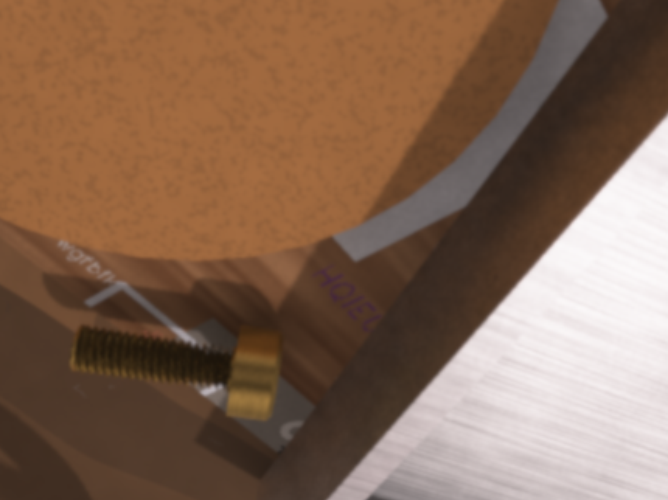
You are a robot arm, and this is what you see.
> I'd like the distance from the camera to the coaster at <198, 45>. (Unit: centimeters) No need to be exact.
The depth is 9 centimeters.
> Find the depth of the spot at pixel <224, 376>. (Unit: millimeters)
About 122 millimeters from the camera.
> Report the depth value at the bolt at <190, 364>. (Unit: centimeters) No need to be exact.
It's 12 centimeters away.
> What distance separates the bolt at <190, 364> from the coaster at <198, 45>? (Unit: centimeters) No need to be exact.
Looks like 5 centimeters.
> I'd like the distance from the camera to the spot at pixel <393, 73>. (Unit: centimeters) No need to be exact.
Approximately 9 centimeters.
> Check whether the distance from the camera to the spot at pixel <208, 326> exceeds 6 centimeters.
Yes
